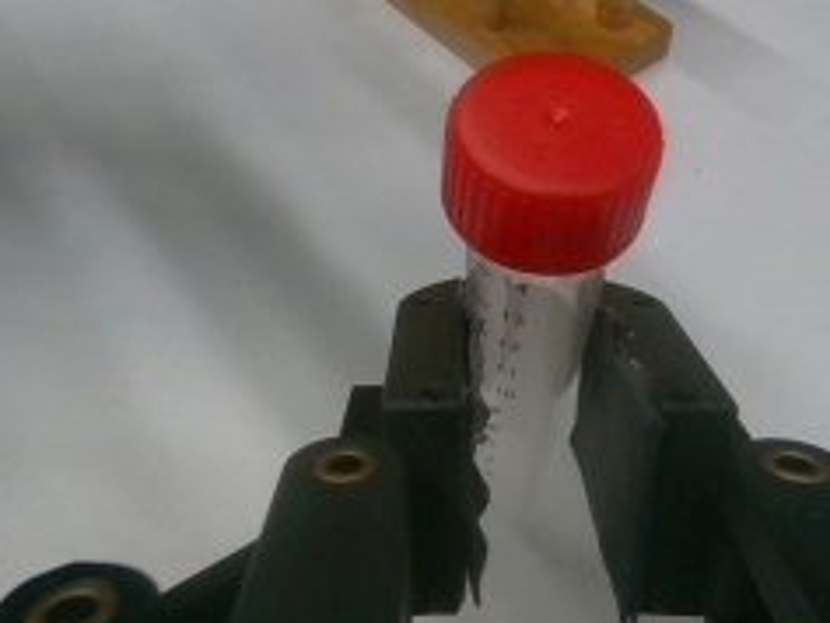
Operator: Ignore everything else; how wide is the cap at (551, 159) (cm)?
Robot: 1.6
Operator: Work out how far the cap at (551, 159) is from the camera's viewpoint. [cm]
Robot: 5.6
